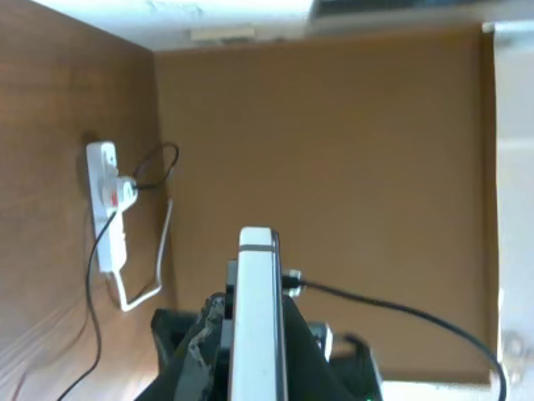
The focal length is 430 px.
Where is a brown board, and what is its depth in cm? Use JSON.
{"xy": [332, 129], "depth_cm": 100.2}
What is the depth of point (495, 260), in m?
0.981
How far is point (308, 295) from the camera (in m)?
1.050
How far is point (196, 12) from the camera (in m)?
0.639
